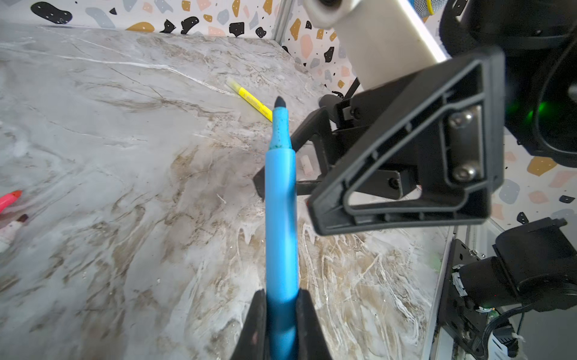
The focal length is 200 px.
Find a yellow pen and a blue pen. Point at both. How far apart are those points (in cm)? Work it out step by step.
Yellow pen: pixel (233, 84), depth ≈ 42.0 cm
Blue pen: pixel (281, 156), depth ≈ 9.1 cm
Difference in the image plane ≈ 21.4 cm
Depth difference = 42.0 - 9.1 = 32.9 cm
Total distance = √(difference in the image plane² + depth difference²) = √(21.4² + 32.9²) = 39.2 cm
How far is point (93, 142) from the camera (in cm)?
24.8
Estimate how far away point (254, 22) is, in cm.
62.3
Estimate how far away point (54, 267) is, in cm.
17.3
